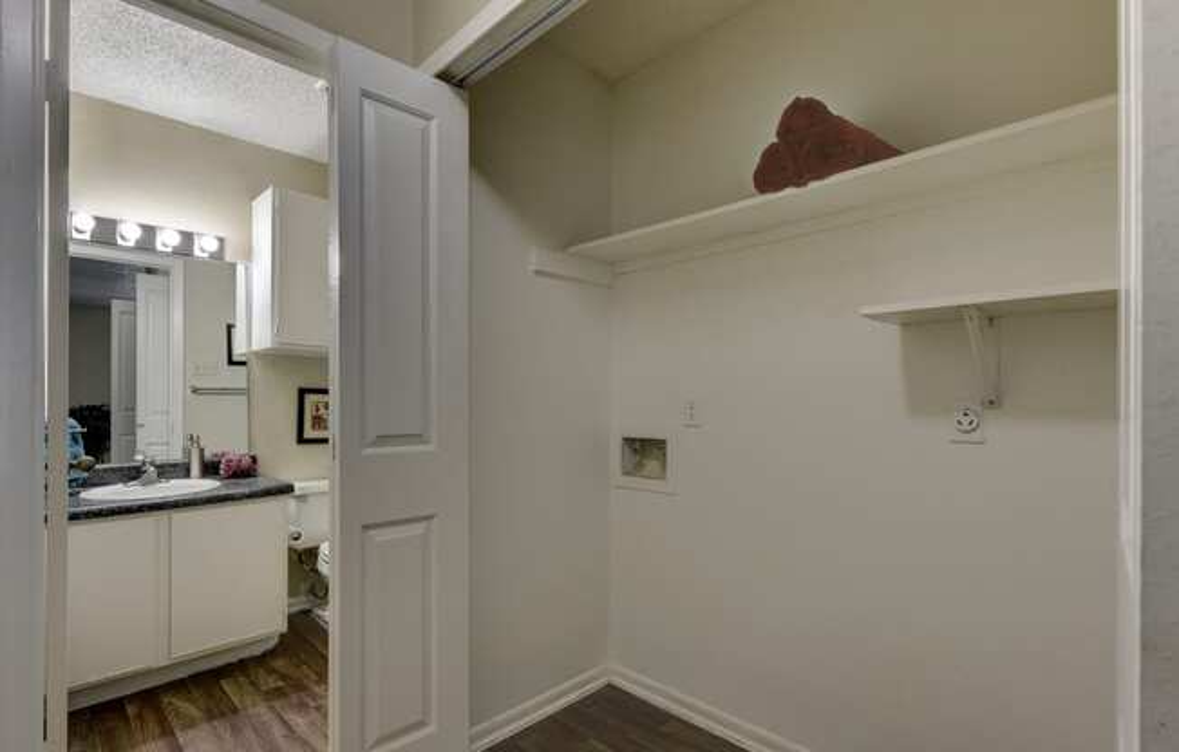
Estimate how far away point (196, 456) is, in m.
2.947
